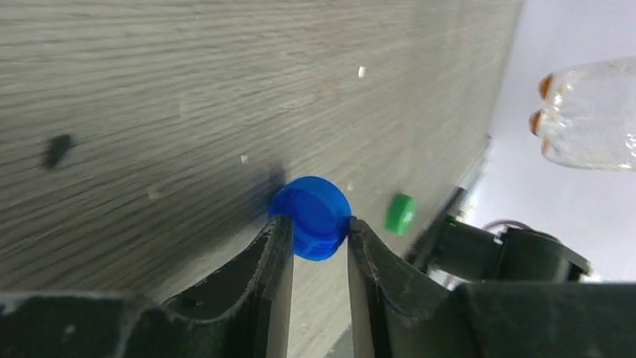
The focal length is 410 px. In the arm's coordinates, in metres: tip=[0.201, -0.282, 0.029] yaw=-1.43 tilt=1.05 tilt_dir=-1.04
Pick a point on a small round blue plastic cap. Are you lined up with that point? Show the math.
Small round blue plastic cap: at (317, 205)
Going straight down, the gripper lands at: (319, 226)
Gap right in the image ≈ -0.002 m
Gap up in the image ≈ 0.010 m
Image right, in the arm's axes = (cos(yaw), sin(yaw)) = (cos(-1.43), sin(-1.43)) = (0.140, -0.990)
Image up, in the arm's axes = (-sin(yaw), cos(yaw)) = (0.990, 0.140)
Move = gap right · image right + gap up · image up = -0.002 · (0.140, -0.990) + 0.010 · (0.990, 0.140) = (0.010, 0.003) m
Target = tip + move = (0.201, -0.282) + (0.010, 0.003) = (0.211, -0.279) m
Length of the move = √(0.010² + 0.003²) = 0.010 m
Lined up (within 0.02 m)? 0.010 < 0.02, so yes
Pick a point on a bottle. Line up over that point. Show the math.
Bottle: at (597, 120)
Going straight down, the gripper lands at: (319, 226)
Gap right in the image ≈ 0.171 m
Gap up in the image ≈ -0.001 m
Image right, in the arm's axes = (cos(yaw), sin(yaw)) = (cos(-1.43), sin(-1.43)) = (0.140, -0.990)
Image up, in the arm's axes = (-sin(yaw), cos(yaw)) = (0.990, 0.140)
Move = gap right · image right + gap up · image up = 0.171 · (0.140, -0.990) + (-0.001) · (0.990, 0.140) = (0.023, -0.169) m
Target = tip + move = (0.201, -0.282) + (0.023, -0.169) = (0.224, -0.451) m
Length of the move = √(0.023² + (-0.169)²) = 0.171 m
Lined up to begin with (within 0.02 m)? 0.171 ≥ 0.02, so no
